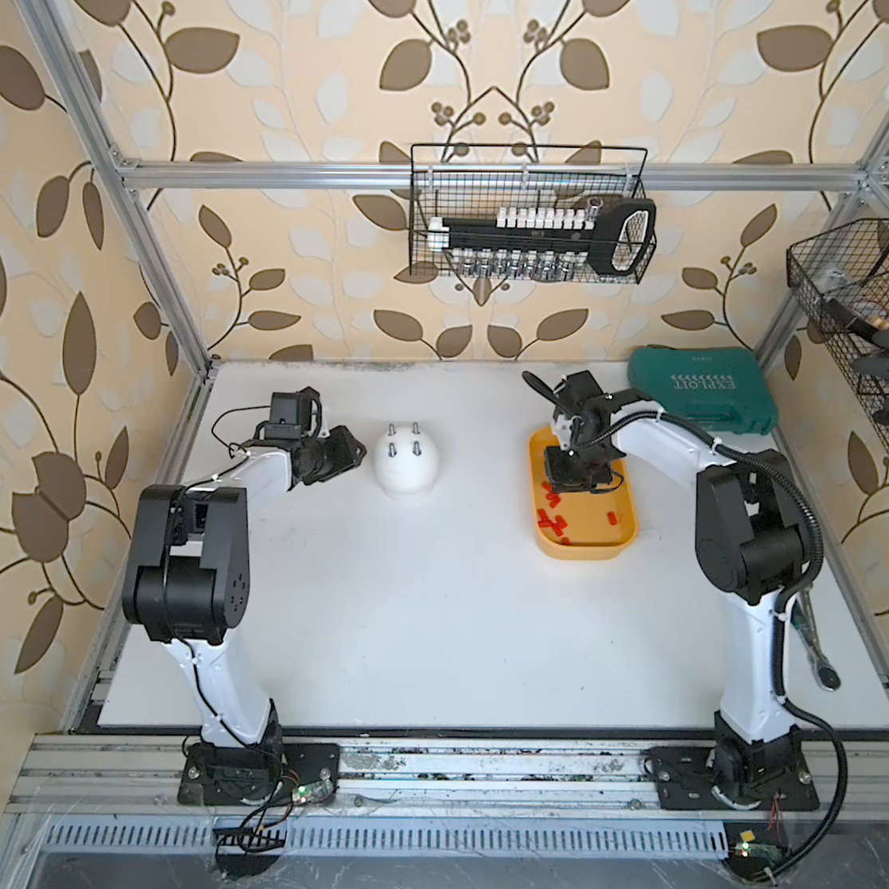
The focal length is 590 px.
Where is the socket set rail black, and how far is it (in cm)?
(561, 241), 84.8 cm
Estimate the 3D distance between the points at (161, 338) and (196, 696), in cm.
75.4
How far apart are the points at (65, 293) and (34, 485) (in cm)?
27.8
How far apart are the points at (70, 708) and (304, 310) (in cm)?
75.9
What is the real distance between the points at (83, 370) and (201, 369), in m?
0.36
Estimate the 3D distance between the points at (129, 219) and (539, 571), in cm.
90.0
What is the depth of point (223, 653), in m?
0.54
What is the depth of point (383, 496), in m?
1.02
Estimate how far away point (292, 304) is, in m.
1.14
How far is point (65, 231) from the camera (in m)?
0.84
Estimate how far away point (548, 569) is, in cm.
94.4
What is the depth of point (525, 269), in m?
0.90
